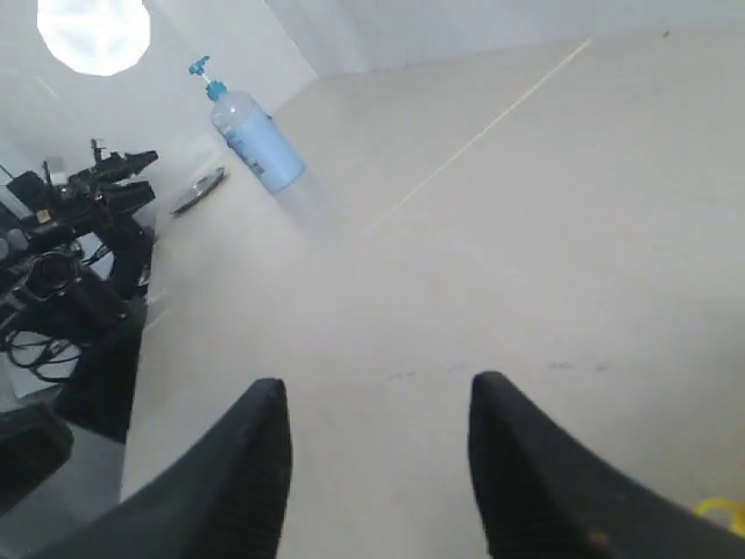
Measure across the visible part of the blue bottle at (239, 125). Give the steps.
Real size ≈ 8.5 cm
Opposite edges: (224, 138), (259, 108)
Apparent size = √((259 − 224)² + (138 − 108)²) = 46 px
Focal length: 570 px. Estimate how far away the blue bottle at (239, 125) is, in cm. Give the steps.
Distance = focal length × real size ÷ apparent size = 570 × 8.5 ÷ 46 = 105.3 cm
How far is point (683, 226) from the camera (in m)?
0.373
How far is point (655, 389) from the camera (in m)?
0.299
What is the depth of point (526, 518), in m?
0.082
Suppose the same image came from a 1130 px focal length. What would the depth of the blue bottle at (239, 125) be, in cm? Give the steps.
Distance = focal length × real size ÷ apparent size = 1130 × 8.5 ÷ 46 = 208.8 cm
